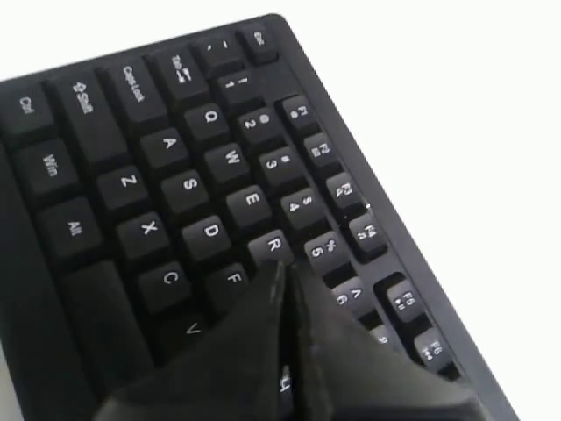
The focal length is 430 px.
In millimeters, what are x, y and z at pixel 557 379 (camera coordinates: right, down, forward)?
(125, 84, 195)

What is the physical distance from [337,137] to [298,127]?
0.018 meters

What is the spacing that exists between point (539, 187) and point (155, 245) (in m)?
0.203

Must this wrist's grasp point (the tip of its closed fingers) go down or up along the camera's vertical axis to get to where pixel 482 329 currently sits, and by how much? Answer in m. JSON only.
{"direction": "down", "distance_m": 0.027}

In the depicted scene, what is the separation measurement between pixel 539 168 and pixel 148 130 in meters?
0.207

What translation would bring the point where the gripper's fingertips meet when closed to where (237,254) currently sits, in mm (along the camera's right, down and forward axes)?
(-17, -11, 36)

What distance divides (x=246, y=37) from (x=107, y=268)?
4.45 inches

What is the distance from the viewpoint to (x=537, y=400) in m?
0.189

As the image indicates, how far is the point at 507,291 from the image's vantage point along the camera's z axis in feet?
0.676

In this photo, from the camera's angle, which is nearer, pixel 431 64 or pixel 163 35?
pixel 163 35

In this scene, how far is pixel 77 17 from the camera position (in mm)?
194

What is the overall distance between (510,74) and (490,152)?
6.0 cm

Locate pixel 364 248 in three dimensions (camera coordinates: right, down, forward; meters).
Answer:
(0.033, 0.021, 0.167)

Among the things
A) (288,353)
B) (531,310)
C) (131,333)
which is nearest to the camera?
(288,353)

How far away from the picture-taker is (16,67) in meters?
0.178

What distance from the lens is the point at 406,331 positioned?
16.0 centimetres

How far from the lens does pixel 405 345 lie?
159 millimetres

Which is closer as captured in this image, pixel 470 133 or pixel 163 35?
pixel 163 35

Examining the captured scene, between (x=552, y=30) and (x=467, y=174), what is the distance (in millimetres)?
142

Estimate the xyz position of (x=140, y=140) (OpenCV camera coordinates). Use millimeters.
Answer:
(-52, -20, 161)

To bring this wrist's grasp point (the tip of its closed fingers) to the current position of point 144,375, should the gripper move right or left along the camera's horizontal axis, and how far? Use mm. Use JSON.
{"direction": "left", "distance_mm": 44}

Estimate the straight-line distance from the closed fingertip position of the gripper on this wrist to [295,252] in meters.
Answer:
0.044

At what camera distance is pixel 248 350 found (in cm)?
7.0

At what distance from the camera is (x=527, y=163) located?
0.783ft

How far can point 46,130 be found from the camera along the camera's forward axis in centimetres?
15.6

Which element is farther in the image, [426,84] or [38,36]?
[426,84]

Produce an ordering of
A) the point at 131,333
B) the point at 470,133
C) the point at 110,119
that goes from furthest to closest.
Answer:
1. the point at 470,133
2. the point at 110,119
3. the point at 131,333
